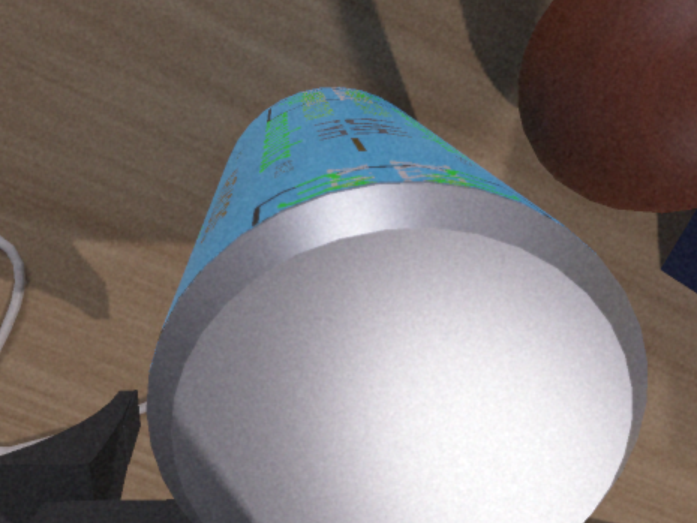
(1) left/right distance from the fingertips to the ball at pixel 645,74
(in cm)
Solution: right 8 centimetres
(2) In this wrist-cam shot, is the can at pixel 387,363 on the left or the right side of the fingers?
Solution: right
